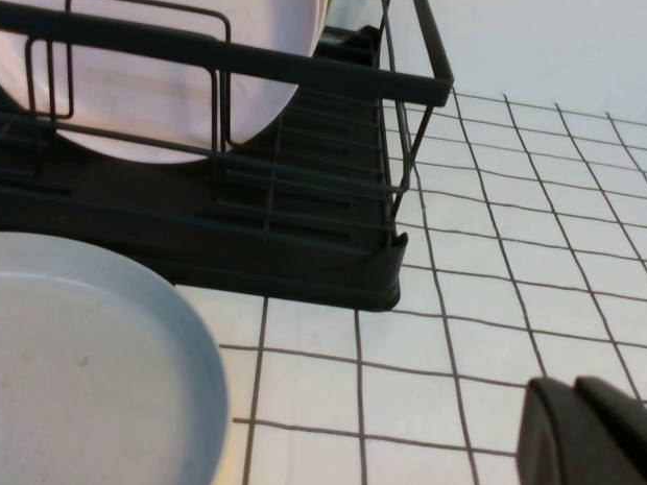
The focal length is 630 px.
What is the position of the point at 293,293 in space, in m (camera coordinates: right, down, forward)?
(-0.016, 0.027, 0.328)

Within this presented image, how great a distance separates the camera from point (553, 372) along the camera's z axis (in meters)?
0.33

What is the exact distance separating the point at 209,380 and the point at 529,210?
26.1 centimetres

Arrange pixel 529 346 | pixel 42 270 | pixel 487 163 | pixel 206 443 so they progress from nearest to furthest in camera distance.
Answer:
pixel 206 443 → pixel 42 270 → pixel 529 346 → pixel 487 163

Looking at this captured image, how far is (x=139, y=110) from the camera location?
35.7 centimetres

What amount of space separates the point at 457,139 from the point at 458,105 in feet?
0.17

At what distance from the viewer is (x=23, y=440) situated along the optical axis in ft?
0.80

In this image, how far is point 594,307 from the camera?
0.37m

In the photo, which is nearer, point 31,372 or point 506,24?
point 31,372

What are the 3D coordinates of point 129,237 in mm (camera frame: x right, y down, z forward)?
(-97, -3, 315)

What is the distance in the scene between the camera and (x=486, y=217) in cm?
41.7

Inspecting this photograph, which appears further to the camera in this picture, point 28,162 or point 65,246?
point 28,162

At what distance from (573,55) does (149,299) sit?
16.26 inches

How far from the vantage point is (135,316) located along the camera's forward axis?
29.4cm

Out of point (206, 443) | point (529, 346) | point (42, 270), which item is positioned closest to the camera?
point (206, 443)

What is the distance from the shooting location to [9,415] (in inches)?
9.80

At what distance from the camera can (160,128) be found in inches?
14.18

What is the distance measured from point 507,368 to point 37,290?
0.23m

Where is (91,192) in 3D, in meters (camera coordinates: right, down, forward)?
(-0.122, -0.026, 0.331)

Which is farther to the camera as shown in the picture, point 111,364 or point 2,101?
point 2,101

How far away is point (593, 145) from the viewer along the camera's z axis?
514 millimetres

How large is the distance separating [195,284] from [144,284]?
0.102 feet

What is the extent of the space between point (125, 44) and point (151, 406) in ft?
0.49
